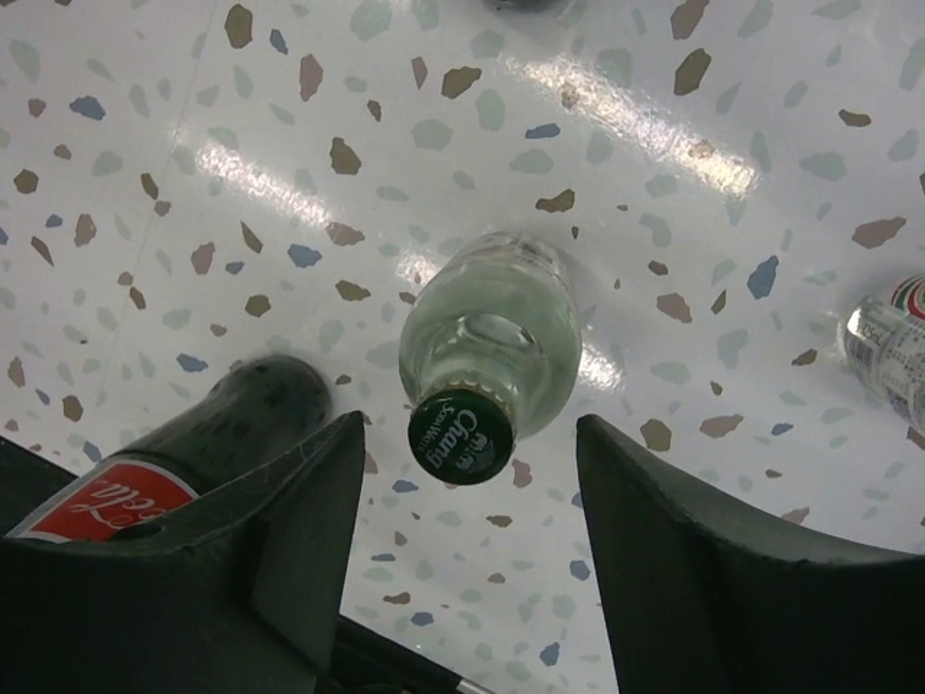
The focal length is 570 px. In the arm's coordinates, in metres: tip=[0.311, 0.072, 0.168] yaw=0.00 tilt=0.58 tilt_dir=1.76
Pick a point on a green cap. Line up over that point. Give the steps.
Green cap: at (460, 434)
Where the gripper would land: (468, 424)
Gap right in the image ≈ -0.001 m
Gap up in the image ≈ 0.001 m
Image right, in the arm's axes = (cos(yaw), sin(yaw)) = (cos(0.00), sin(0.00)) = (1.000, 0.000)
Image up, in the arm's axes = (-sin(yaw), cos(yaw)) = (0.000, 1.000)
Move = gap right · image right + gap up · image up = -0.001 · (1.000, 0.000) + 0.001 · (0.000, 1.000) = (-0.001, 0.001) m
Goal = tip + move = (0.311, 0.072) + (-0.001, 0.001) = (0.310, 0.073) m
Length of the move = √((-0.001)² + 0.001²) = 0.001 m
Lined up already (within 0.02 m)? 0.001 < 0.02, so yes
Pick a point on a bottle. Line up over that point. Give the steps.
Bottle: at (489, 353)
Where the gripper would land: (468, 424)
Gap right in the image ≈ 0.004 m
Gap up in the image ≈ 0.015 m
Image right, in the arm's axes = (cos(yaw), sin(yaw)) = (cos(0.00), sin(0.00)) = (1.000, 0.000)
Image up, in the arm's axes = (-sin(yaw), cos(yaw)) = (0.000, 1.000)
Move = gap right · image right + gap up · image up = 0.004 · (1.000, 0.000) + 0.015 · (0.000, 1.000) = (0.004, 0.015) m
Goal = tip + move = (0.311, 0.072) + (0.004, 0.015) = (0.315, 0.087) m
Length of the move = √(0.004² + 0.015²) = 0.016 m
Lined up already (within 0.02 m)? 0.016 < 0.02, so yes
